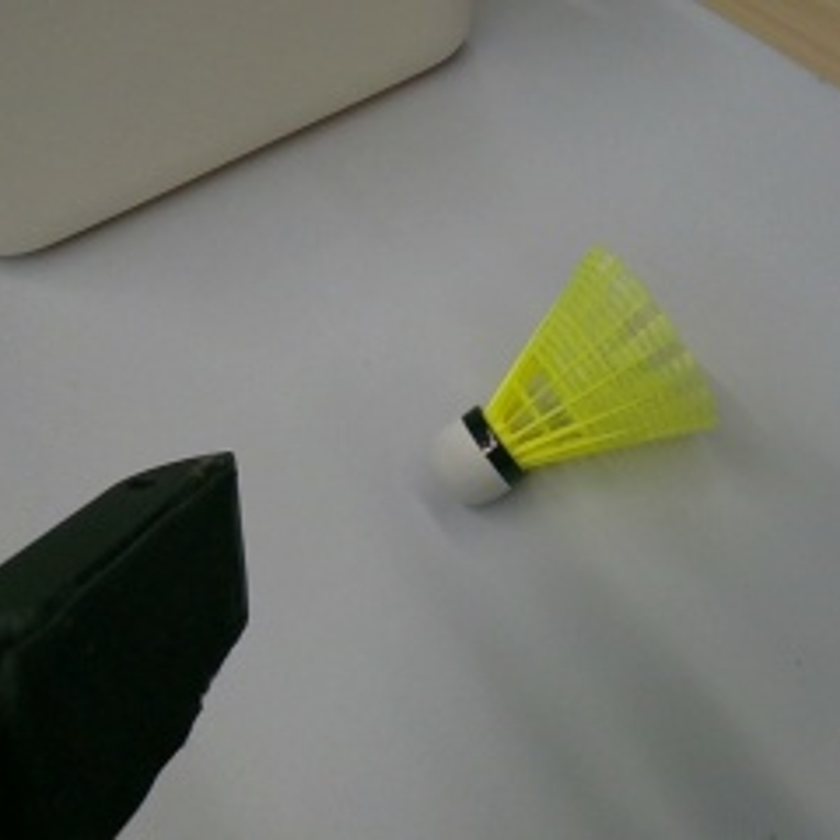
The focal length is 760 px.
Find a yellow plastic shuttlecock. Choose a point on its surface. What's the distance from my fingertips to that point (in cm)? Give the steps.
Where the fingertips would meet: pixel (598, 464), depth ≈ 11.2 cm
Yellow plastic shuttlecock: pixel (603, 390), depth ≈ 21.2 cm
Forward = object depth - fingertip depth = 21.2 - 11.2 = 10.0 cm
Right of the fingertips ≈ 0.9 cm
Down from the fingertips ≈ -1.5 cm
Straight-line distance = √(forward² + right² + down²) = √(10.0² + 0.9² + (-1.5)²) = 10.2 cm
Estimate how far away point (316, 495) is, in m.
0.241
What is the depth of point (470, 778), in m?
0.196
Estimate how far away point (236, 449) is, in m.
0.252
